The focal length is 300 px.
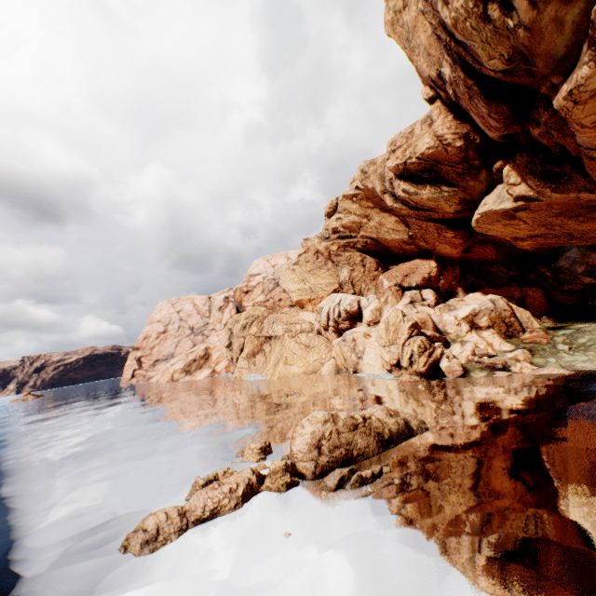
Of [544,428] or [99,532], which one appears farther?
[544,428]

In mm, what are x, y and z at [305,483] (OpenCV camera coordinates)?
(381, 8952, 14359)

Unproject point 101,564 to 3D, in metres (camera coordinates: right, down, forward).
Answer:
(-7.16, 9.70, 10.84)

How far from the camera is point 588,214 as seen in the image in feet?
94.4

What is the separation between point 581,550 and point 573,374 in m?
24.4

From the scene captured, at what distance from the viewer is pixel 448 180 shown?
112ft

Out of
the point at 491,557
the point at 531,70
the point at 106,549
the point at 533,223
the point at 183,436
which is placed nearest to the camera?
the point at 491,557

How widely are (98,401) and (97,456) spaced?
140ft

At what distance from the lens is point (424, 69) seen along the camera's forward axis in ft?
97.0

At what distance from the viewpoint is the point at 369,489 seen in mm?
13102

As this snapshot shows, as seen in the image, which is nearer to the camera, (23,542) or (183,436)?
(23,542)

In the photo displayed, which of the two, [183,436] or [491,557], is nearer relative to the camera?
[491,557]

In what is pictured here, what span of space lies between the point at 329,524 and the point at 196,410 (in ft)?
93.3

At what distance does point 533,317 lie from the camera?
135ft

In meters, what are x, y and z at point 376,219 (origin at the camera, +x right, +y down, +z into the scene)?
(13.29, -13.29, 50.31)

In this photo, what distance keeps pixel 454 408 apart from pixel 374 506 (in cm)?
1350

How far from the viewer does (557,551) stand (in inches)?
333

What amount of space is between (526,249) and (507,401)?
2210 centimetres

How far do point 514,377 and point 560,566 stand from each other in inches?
974

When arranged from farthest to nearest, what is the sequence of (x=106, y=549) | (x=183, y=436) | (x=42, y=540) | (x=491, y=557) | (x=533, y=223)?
(x=533, y=223) → (x=183, y=436) → (x=42, y=540) → (x=106, y=549) → (x=491, y=557)

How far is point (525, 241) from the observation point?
3441 centimetres

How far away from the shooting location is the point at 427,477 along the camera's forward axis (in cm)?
1338

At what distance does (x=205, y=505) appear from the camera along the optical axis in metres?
12.8
